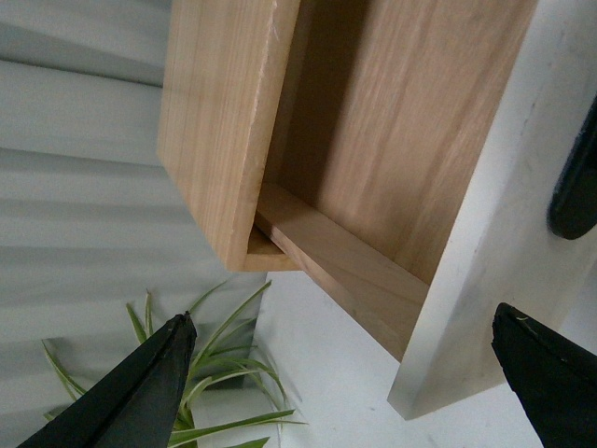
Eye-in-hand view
**Question:** Please tell me the depth of the surface at (496, 203) as seen from the camera. Roughly is fine.
**Answer:** approximately 88 millimetres

**Question:** How far is the pale curtain located at (74, 187) to the surface at (496, 203)? Roughly is fine.
**Answer:** approximately 465 millimetres

**Question:** Camera distance of the pale curtain located at (74, 187)? Roughly is fine.
**Answer:** approximately 432 millimetres

**Question:** Less than 460 millimetres between the lens and the surface at (213, 160)? Reply YES or NO.
**Answer:** YES

**Question:** i need the depth for the surface at (421, 368)
Roughly is fine.
**Answer:** approximately 102 millimetres

**Question:** Please compare the surface at (555, 140) and the surface at (231, 199) and say which is nearer to the camera.
**Answer:** the surface at (555, 140)

**Question:** Estimate how far from the lens the surface at (298, 352) is. Roughly is fine.
**Answer:** approximately 520 millimetres

